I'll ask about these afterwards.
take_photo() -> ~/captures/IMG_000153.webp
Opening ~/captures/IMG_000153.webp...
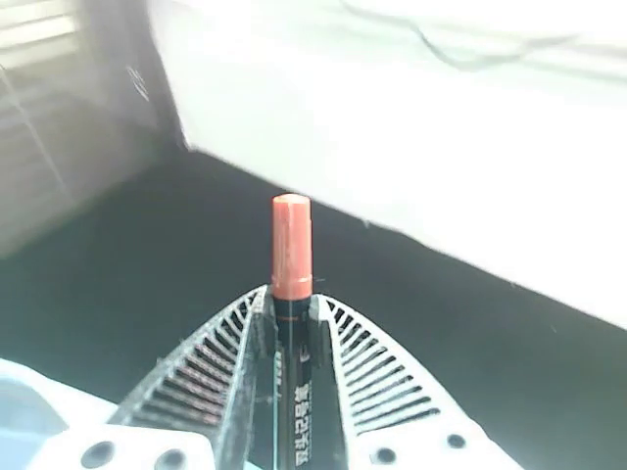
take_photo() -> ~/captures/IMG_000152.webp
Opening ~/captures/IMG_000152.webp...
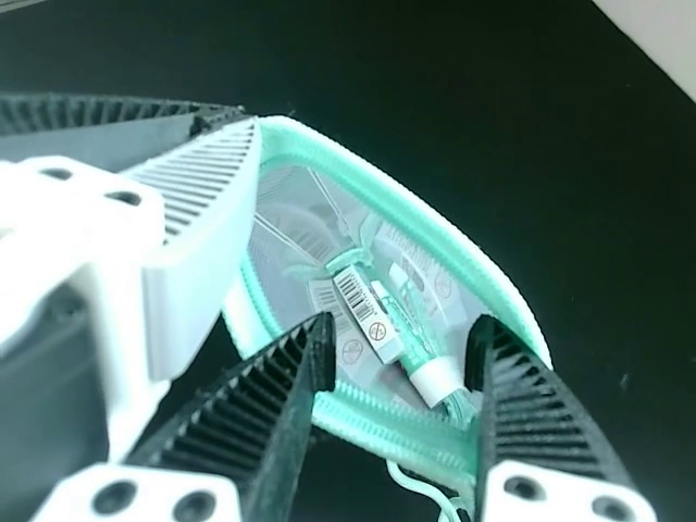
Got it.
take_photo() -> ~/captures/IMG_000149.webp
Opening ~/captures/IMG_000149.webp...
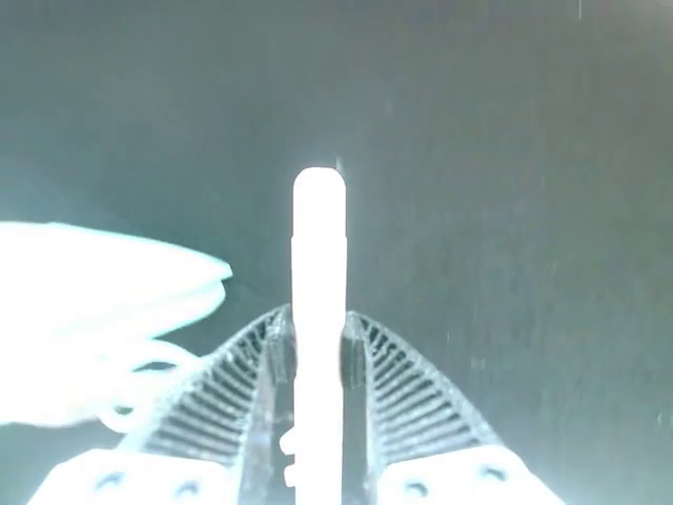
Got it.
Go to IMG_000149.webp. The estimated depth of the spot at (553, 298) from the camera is 28 centimetres.
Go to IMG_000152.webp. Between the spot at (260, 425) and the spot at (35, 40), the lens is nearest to the spot at (260, 425).
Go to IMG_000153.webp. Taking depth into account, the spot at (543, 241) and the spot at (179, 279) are 41 centimetres apart.
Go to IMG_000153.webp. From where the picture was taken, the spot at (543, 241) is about 43 centimetres away.
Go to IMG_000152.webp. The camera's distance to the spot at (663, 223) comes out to 35 centimetres.
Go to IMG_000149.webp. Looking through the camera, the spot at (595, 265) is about 28 centimetres away.
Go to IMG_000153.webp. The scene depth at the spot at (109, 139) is 62 centimetres.
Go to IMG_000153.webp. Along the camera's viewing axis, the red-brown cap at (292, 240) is 13 centimetres out.
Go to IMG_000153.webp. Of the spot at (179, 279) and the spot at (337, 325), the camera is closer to the spot at (337, 325).
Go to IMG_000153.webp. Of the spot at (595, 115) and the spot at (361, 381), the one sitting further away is the spot at (595, 115).
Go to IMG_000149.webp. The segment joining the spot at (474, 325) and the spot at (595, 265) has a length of 8 centimetres.
